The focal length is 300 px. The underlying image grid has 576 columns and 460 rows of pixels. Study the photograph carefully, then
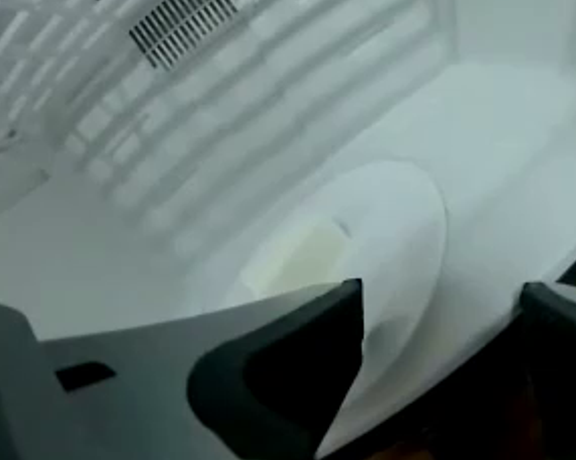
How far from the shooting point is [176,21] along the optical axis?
0.226 metres

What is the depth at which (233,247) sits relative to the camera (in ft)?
1.043

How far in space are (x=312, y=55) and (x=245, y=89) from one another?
6.3 centimetres

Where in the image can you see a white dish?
(374, 235)

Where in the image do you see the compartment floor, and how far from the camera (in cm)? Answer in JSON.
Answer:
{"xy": [560, 109], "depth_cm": 10.6}

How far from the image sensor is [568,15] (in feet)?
0.255

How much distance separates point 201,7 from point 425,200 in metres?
0.229

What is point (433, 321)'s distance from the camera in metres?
0.121

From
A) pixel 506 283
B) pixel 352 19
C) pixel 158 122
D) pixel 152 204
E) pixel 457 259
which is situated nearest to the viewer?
pixel 506 283

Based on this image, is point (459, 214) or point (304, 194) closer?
point (459, 214)

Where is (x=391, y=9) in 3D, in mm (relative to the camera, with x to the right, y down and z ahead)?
(74, -187, 207)

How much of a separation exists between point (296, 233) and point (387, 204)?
0.281ft

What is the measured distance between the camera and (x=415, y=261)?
0.146 metres

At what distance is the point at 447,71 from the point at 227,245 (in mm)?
269

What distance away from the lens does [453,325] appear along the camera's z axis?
11.2 centimetres

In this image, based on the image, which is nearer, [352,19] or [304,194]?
[352,19]

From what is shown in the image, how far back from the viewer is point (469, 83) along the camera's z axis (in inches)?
7.40

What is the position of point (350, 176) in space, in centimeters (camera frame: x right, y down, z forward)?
(4.8, -4.1, 24.1)

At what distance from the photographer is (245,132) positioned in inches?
10.64
